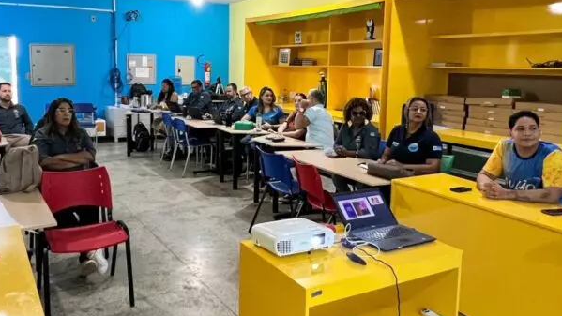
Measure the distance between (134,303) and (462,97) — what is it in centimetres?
436

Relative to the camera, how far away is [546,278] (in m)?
2.68

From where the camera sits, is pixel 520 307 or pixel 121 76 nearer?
pixel 520 307

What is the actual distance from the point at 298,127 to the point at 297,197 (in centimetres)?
169

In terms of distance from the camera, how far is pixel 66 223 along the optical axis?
11.9 feet

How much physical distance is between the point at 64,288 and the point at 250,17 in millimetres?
6863

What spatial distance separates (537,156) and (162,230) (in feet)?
10.1

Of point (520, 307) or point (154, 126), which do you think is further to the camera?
point (154, 126)

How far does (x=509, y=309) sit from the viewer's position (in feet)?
9.52

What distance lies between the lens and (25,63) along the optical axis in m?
8.52

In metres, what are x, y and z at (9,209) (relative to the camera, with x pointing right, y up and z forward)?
(-1.65, -0.31, 2.91)

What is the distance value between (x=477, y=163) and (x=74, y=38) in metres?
7.26

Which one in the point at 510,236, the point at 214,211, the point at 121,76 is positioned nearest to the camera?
the point at 510,236

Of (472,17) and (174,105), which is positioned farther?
(174,105)

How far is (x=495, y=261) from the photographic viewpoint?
2.91m

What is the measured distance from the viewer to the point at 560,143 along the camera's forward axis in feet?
15.7

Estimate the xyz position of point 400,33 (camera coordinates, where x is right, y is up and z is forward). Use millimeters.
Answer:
(1378, 1486, 5868)

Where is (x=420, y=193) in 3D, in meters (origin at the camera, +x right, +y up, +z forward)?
(0.88, -0.22, 3.27)

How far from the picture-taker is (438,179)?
3495 mm

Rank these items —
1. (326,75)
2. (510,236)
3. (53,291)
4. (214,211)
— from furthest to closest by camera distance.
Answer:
(326,75) > (214,211) > (53,291) > (510,236)

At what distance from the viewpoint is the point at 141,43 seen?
9563 mm

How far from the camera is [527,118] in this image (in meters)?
3.15

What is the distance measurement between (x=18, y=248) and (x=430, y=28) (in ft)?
17.4
